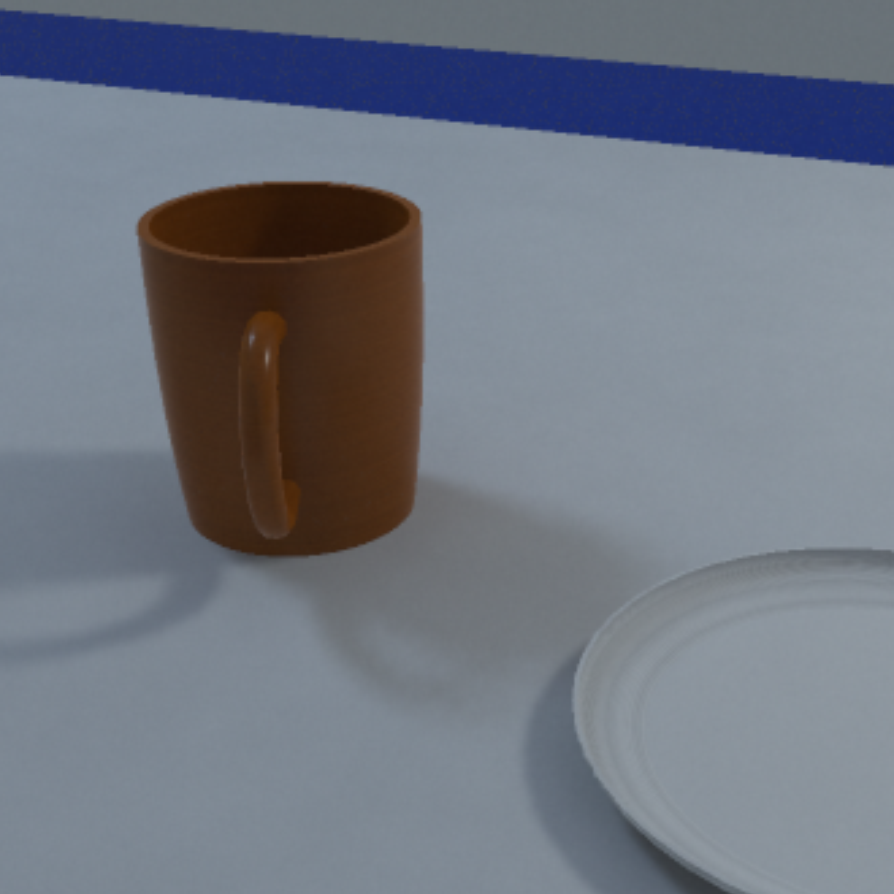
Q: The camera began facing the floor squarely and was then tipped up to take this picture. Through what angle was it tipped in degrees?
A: 65
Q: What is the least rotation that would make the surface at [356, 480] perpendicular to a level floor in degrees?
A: 5
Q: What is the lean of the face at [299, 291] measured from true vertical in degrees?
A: 0
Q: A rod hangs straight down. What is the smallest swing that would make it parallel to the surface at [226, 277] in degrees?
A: 0
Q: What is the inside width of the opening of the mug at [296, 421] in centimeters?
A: 8
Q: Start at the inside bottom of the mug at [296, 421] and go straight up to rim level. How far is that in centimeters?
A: 9
